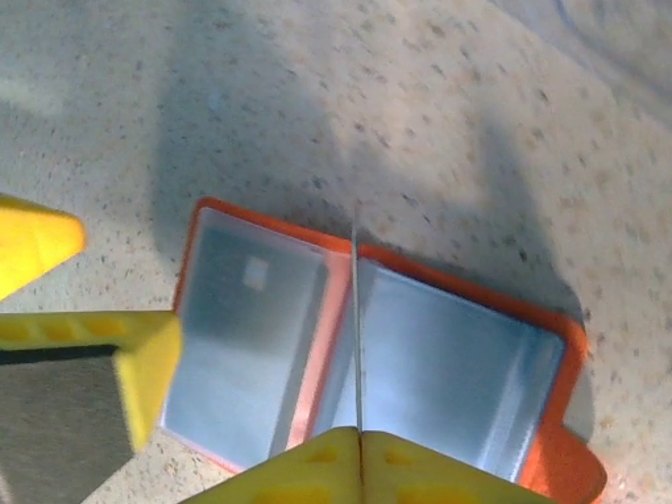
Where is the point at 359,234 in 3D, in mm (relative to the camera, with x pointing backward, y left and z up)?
(-185, -8, 6)

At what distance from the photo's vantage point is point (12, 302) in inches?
14.18

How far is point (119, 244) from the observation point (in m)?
0.28

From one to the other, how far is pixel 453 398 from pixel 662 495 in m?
0.06

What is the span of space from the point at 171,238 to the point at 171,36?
97 mm

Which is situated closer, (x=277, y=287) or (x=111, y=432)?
(x=111, y=432)

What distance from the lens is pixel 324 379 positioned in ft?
0.58

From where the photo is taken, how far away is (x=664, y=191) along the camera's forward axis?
12.7cm

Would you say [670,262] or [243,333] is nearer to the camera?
[670,262]

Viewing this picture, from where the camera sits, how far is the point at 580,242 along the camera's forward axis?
13.9 centimetres

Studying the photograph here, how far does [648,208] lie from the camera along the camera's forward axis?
129 millimetres

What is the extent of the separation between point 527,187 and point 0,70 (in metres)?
0.38

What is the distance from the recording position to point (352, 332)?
0.17 m

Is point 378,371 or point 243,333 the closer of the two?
point 378,371

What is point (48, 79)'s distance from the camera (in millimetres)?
327

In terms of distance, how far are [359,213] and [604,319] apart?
8.7cm

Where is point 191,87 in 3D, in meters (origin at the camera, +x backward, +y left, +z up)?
(-0.242, 0.066, 0.076)

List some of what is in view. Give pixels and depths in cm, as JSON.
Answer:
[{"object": "card holder", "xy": [460, 367], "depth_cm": 15.1}, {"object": "speckled table", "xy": [131, 104], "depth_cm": 27.2}]
